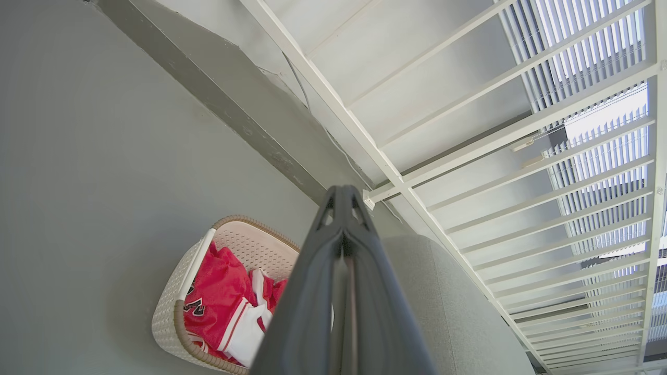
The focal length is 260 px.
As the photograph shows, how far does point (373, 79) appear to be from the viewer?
1.002m

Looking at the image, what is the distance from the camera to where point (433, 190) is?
1.237 m

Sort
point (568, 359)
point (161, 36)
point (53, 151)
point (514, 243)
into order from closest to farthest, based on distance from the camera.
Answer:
point (53, 151) → point (161, 36) → point (514, 243) → point (568, 359)

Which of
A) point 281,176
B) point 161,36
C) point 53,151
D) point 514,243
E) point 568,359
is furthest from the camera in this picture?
point 568,359

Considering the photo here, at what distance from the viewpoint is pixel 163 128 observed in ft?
1.853

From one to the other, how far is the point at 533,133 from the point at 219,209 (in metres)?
1.084

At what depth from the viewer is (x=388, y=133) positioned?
1141 mm

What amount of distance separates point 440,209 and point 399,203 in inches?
9.48

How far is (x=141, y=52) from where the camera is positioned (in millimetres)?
600

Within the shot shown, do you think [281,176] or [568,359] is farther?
[568,359]

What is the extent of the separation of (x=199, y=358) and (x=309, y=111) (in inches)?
34.69

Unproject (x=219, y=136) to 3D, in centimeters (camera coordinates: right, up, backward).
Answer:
(-30.6, 11.7, -68.7)

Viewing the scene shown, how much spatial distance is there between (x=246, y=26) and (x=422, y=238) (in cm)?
82.8

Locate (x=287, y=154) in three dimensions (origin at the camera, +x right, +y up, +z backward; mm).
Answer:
(-140, 78, -785)

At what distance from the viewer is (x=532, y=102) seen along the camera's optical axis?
33.28 inches

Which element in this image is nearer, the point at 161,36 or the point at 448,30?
the point at 161,36

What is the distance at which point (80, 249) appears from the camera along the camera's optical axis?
36.7 cm

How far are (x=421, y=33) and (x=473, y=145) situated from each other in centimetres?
43.8

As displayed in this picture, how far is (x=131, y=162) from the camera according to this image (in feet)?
1.575

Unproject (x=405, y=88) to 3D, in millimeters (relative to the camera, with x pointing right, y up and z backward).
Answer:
(287, 364, -1011)

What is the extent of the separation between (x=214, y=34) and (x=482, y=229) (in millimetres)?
1362

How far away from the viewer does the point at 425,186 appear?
1.236 meters

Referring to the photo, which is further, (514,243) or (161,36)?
(514,243)
